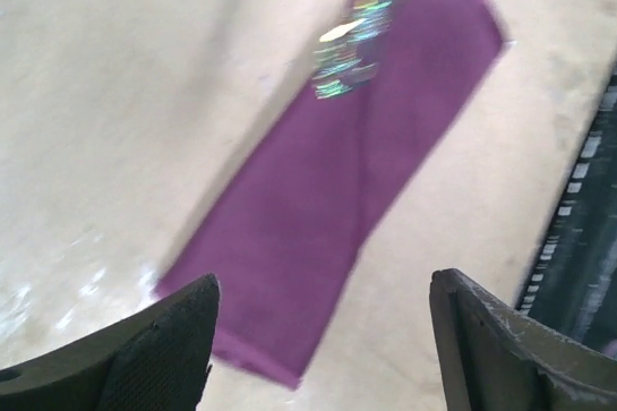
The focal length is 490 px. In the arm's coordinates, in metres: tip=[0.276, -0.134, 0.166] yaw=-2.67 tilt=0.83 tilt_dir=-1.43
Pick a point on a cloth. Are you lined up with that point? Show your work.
Cloth: pixel (328, 168)
Going straight down, the gripper lands at: (262, 228)
Offset right in the image ~ 0.039 m
Offset up in the image ~ 0.034 m
Image right, in the arm's axes = (cos(yaw), sin(yaw)) = (cos(-2.67), sin(-2.67)) = (-0.891, -0.454)
Image up, in the arm's axes = (-sin(yaw), cos(yaw)) = (0.454, -0.891)
Move = offset right * image right + offset up * image up = 0.039 * (-0.891, -0.454) + 0.034 * (0.454, -0.891) = (-0.019, -0.048) m
Goal = tip + move = (0.276, -0.134) + (-0.019, -0.048) = (0.257, -0.182) m
Distance to move = sqrt((-0.019)**2 + (-0.048)**2) = 0.052 m
Lined up (within 0.02 m)? 0.052 >= 0.02, so no
